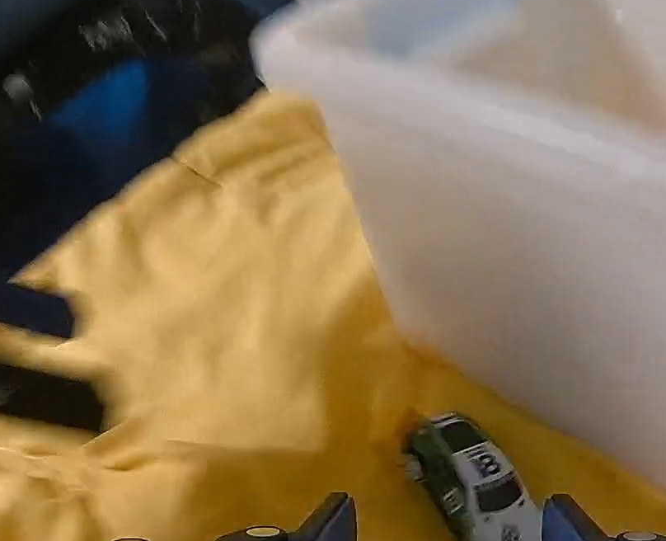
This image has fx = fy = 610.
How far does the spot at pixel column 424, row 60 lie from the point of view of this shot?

roughly 22.0 centimeters

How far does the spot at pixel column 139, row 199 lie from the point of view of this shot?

roughly 36.3 centimeters

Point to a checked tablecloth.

not in the image

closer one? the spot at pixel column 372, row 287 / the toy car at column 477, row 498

the toy car at column 477, row 498

